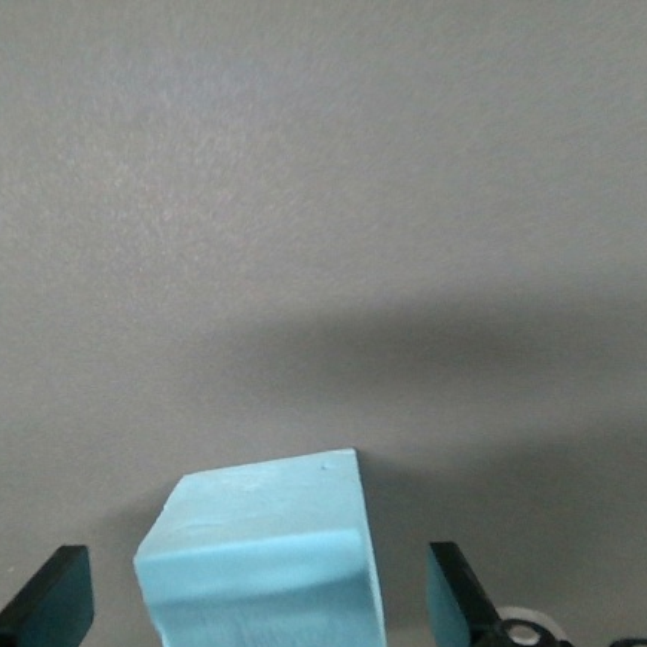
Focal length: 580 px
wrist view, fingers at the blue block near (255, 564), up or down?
up

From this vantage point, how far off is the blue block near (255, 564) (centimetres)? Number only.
13.4

